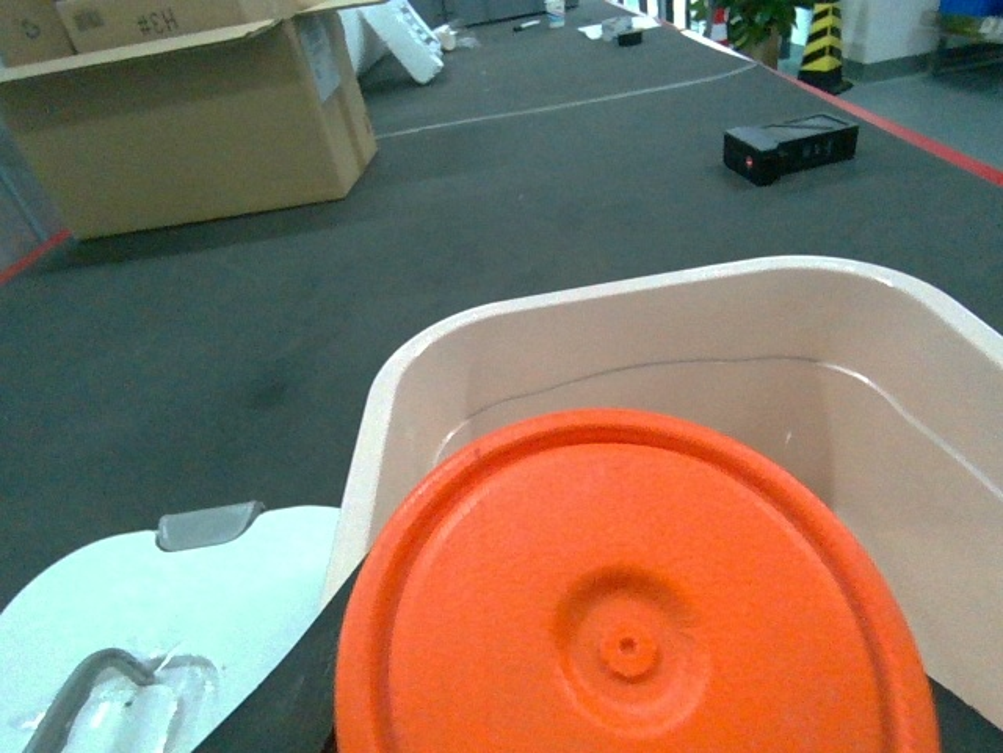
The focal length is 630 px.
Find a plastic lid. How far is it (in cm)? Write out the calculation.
Pixel: (611, 581)
Opposite edges: (358, 581), (883, 581)
Apparent size = 883 - 358 = 525 px
Actual size ≈ 5.4 cm
Distance from the camera = focal length · actual size / apparent size = 630 · 5.4 / 525 = 6.5 cm
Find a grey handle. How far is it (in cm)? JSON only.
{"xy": [79, 689], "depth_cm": 28.7}
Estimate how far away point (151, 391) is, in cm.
60.0
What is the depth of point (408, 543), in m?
0.065
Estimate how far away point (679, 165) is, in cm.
86.0
